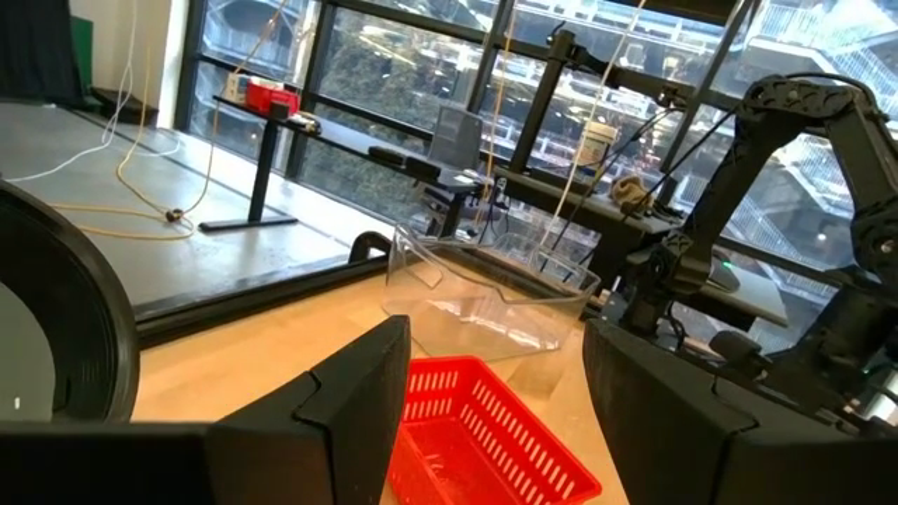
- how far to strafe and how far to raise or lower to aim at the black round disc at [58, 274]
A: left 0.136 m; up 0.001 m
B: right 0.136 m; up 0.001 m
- A
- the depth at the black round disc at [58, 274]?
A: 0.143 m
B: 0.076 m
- A
